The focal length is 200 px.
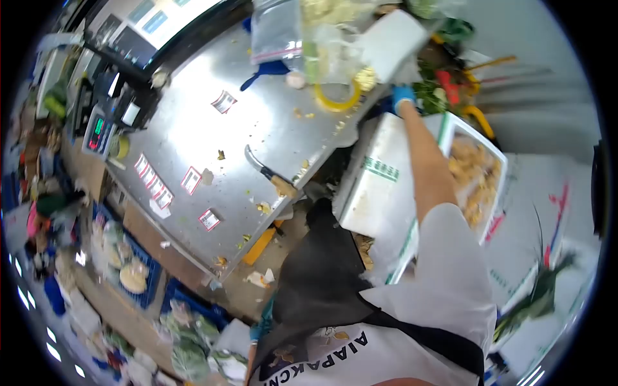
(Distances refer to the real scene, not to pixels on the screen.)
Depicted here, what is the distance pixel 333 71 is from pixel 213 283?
175.4 cm

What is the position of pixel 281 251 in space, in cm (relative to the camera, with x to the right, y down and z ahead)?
(-17.6, 45.8, 144.5)

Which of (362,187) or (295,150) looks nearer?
(295,150)

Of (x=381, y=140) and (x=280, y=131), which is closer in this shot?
(x=280, y=131)

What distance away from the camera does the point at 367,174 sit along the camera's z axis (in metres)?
0.653

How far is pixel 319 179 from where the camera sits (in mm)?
1291

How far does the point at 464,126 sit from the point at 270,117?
54.5 centimetres

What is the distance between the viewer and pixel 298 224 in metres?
1.421

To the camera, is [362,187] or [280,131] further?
[362,187]

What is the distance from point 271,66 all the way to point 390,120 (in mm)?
414

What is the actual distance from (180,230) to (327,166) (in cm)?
94.2

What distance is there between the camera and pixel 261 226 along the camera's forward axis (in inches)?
20.93

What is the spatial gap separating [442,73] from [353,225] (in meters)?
1.385

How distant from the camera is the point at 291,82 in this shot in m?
0.431

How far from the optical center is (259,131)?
48.6 cm

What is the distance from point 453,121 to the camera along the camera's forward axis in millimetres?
399

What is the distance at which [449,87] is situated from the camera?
3.495 feet

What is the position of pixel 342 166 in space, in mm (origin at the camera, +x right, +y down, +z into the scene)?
(238, -160, 1240)

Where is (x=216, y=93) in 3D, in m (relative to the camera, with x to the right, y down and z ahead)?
(-0.245, -0.273, 0.463)

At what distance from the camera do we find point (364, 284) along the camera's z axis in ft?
1.583

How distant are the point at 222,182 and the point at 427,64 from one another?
1545 millimetres
